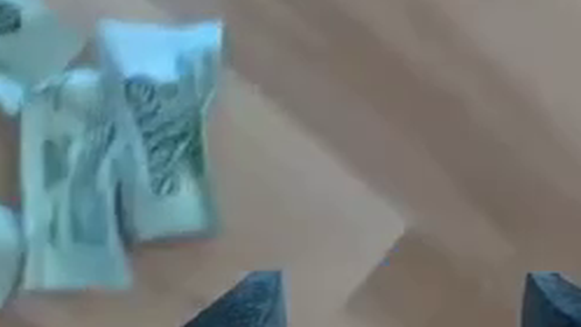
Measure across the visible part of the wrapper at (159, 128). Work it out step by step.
Actual size ≈ 5.9 cm
Edges: (159, 26), (159, 239)
Apparent size = 239 - 26 = 213 px
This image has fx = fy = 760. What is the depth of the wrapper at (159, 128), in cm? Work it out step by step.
Depth = focal length * actual size / apparent size = 760 * 5.9 / 213 = 21.1 cm
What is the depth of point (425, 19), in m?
0.223
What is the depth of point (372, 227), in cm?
22.6
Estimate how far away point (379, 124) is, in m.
0.224
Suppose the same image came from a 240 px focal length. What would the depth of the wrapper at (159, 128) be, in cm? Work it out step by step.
Depth = focal length * actual size / apparent size = 240 * 5.9 / 213 = 6.6 cm
